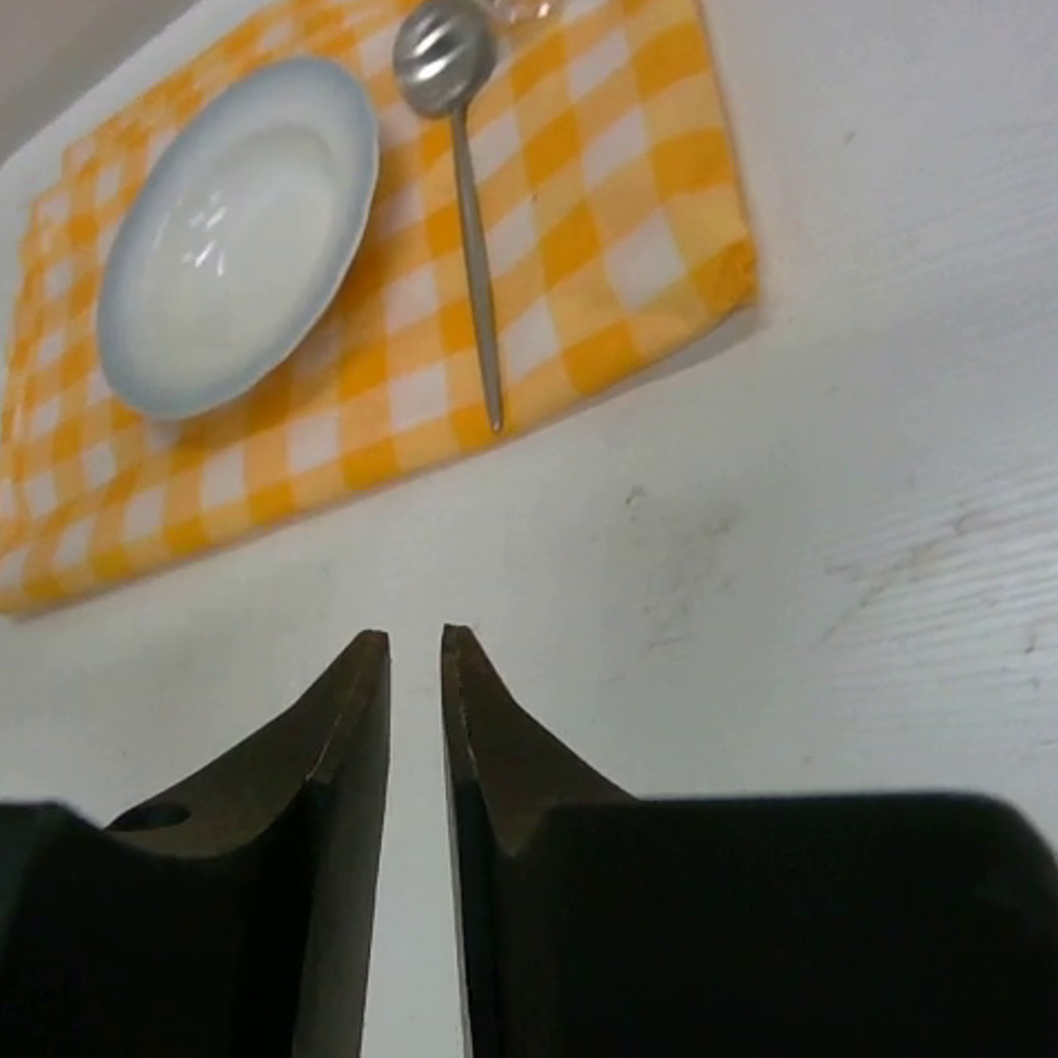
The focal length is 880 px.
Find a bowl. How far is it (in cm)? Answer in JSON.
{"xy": [242, 231], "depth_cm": 43.3}
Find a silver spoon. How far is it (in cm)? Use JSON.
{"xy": [444, 49], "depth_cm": 37.3}
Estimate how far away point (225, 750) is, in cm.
9.2
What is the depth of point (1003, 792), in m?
0.21
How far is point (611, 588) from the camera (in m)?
0.29
